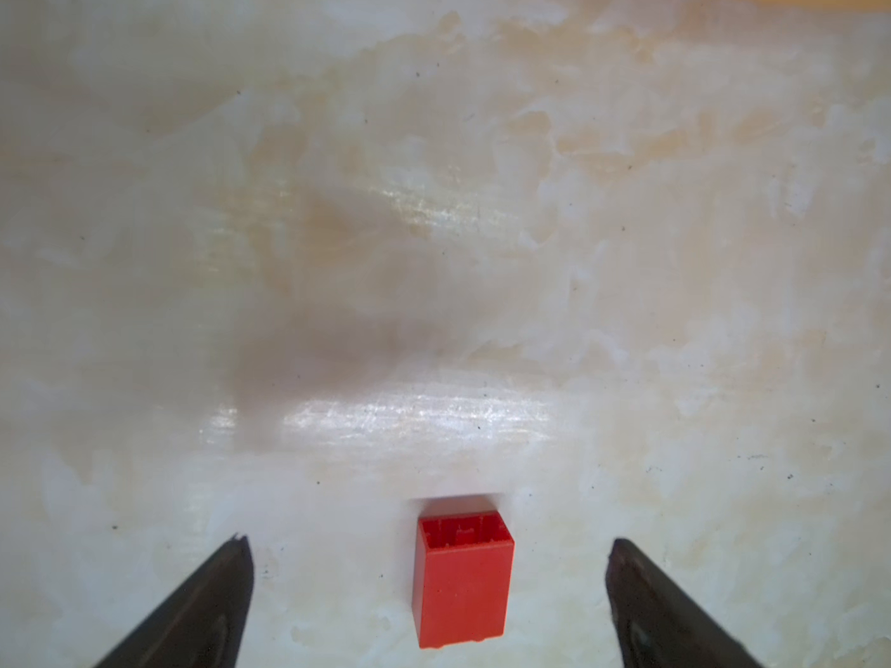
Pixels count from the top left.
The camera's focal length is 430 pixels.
The estimated width of the lone red lego is 3 cm.
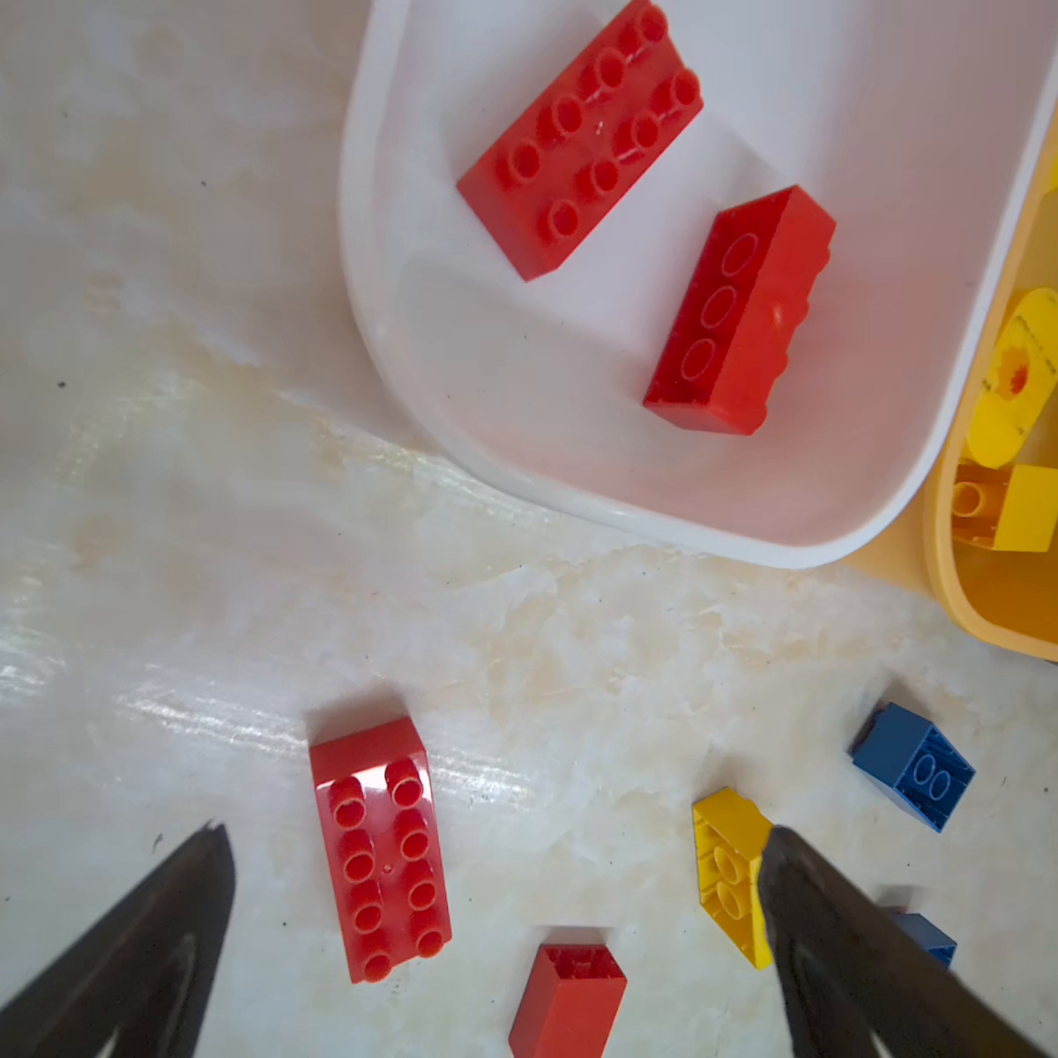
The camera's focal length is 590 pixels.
The estimated width of the long red studded plastic brick is 3 cm.
